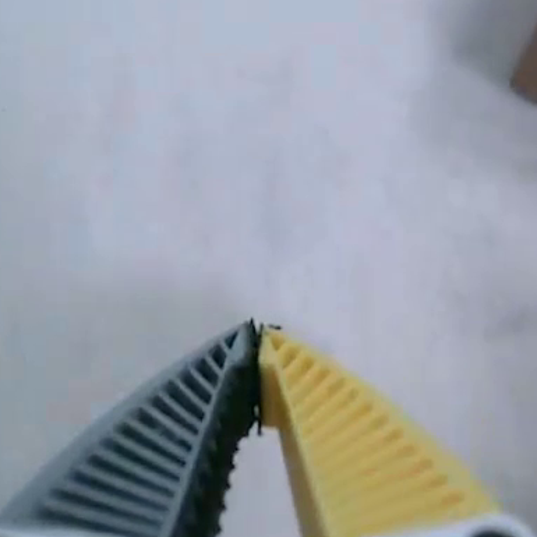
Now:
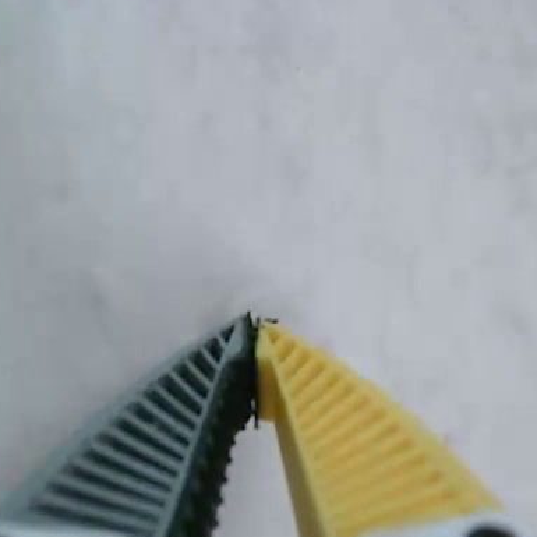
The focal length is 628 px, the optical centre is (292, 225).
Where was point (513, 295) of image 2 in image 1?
[499, 447]
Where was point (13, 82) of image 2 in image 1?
[62, 254]
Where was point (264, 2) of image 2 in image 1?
[276, 189]
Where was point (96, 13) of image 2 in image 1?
[136, 197]
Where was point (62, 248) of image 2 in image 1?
[92, 401]
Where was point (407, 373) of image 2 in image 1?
hidden
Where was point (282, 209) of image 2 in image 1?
hidden
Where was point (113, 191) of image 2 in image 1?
[141, 348]
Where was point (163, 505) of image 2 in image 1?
on the gripper
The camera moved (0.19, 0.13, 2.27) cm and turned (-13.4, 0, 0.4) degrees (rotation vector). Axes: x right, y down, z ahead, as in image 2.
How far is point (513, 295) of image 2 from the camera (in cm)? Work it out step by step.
Same point in image 1: (499, 447)
Lens distortion: small
Corrected for the turn = (499, 447) rotated by (13.4, 0, -0.4) degrees = (489, 290)
Disparity in x = 489 - 513 = -24 px
Pixels from centre = 489 - 292 = 197 px
Depth = (focal length * move right - pixels from centre * move ahead) / disparity = (628 * 0.19 - 197 * 2.27) / (-24) = (119.32 - 447.19) / (-24) = -327.87 / (-24) = 13.7 cm
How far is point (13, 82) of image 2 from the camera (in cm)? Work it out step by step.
Same point in image 1: (62, 254)
Lens distortion: small
Corrected for the turn = (62, 254) rotated by (13.4, 0, -0.4) degrees = (58, 107)
Disparity in x = 58 - 13 = 45 px
Pixels from centre = 58 - 292 = -234 px
Depth = (focal length * move right - pixels from centre * move ahead) / disparity = (628 * 0.19 - (-234) * 2.27) / 45 = (119.32 - (-531.18)) / 45 = 650.5 / 45 = 14.5 cm
